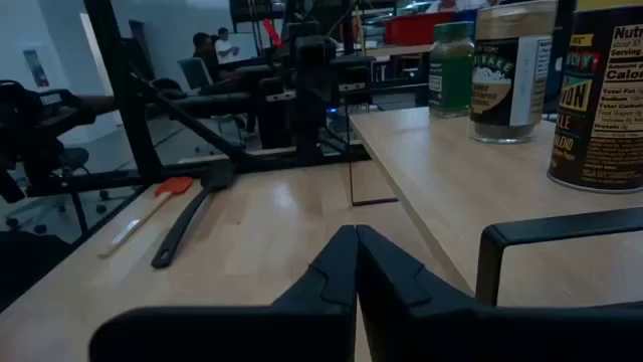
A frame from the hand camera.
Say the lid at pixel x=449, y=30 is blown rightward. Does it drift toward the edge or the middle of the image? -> The edge
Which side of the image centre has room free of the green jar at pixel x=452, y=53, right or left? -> Left
